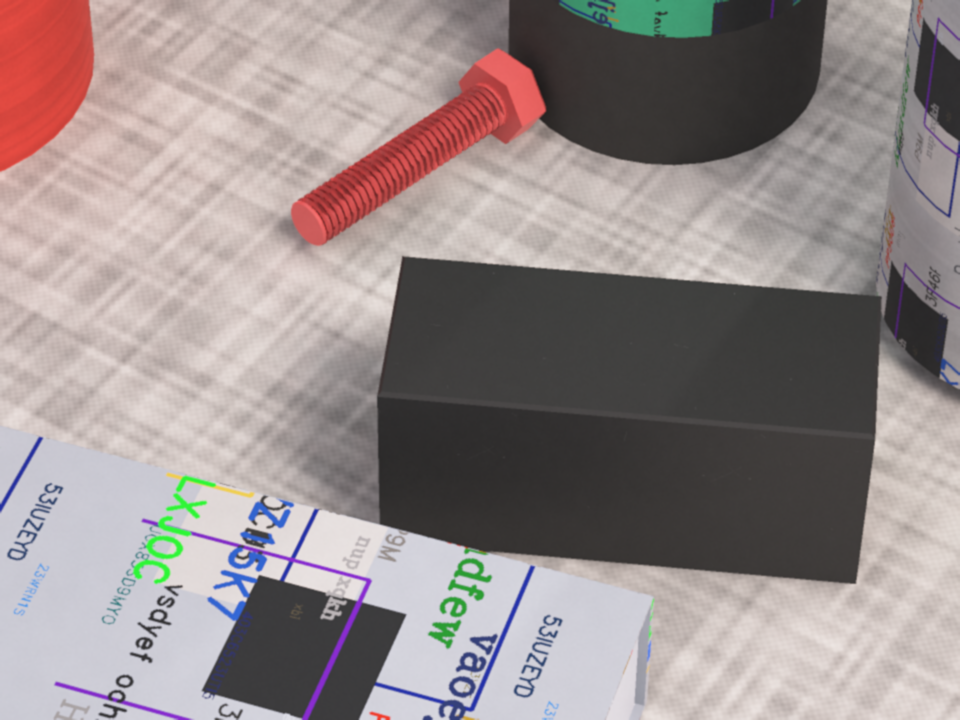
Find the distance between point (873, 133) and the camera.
About 835 mm

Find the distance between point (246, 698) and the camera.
About 673 mm

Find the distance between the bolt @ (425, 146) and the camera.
About 810 mm

